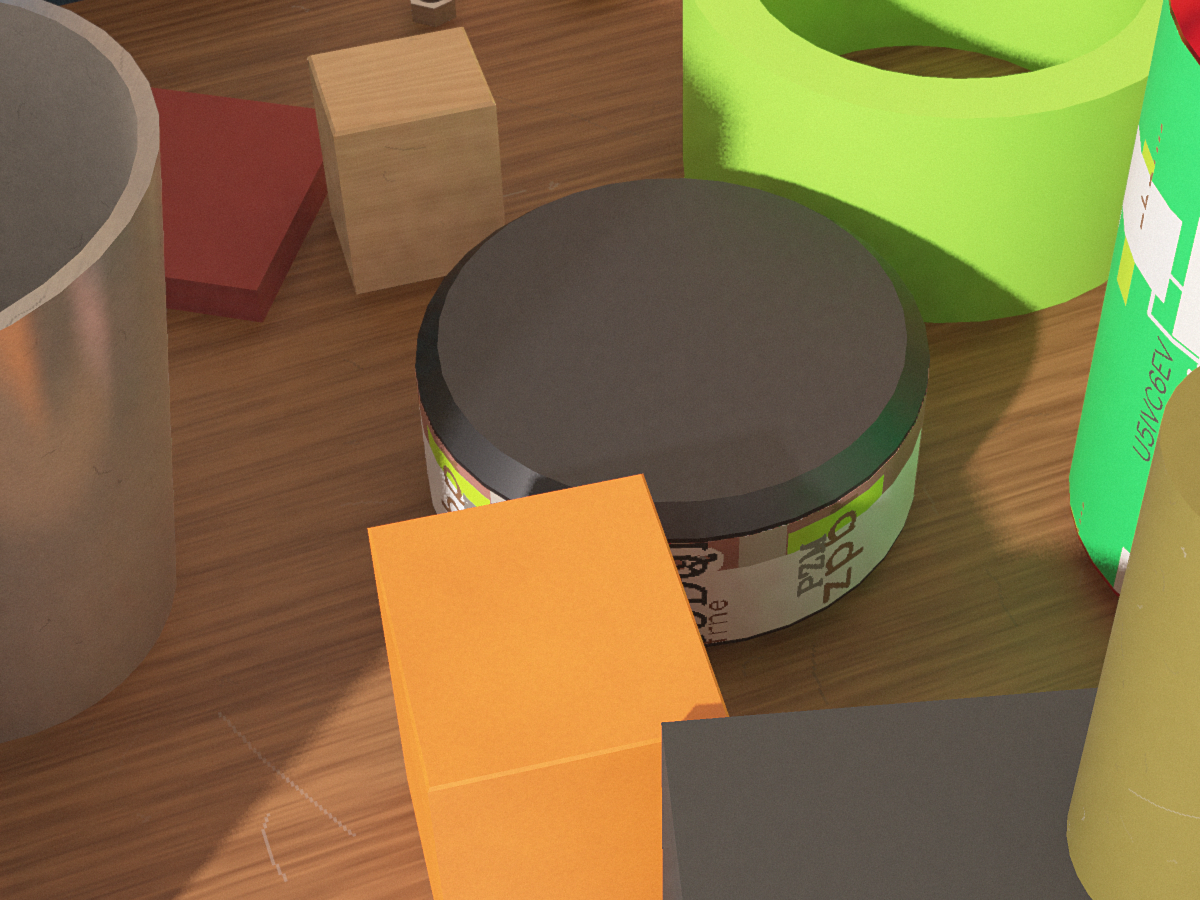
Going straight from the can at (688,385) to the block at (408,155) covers 81 millimetres.
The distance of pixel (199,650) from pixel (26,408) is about 79 millimetres.
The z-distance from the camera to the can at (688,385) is 342 millimetres.
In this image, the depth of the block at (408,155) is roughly 390 millimetres.
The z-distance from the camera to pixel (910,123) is 369 millimetres.
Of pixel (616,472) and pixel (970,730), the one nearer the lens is pixel (970,730).
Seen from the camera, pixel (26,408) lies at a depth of 284 millimetres.
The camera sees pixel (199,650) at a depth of 352 millimetres.
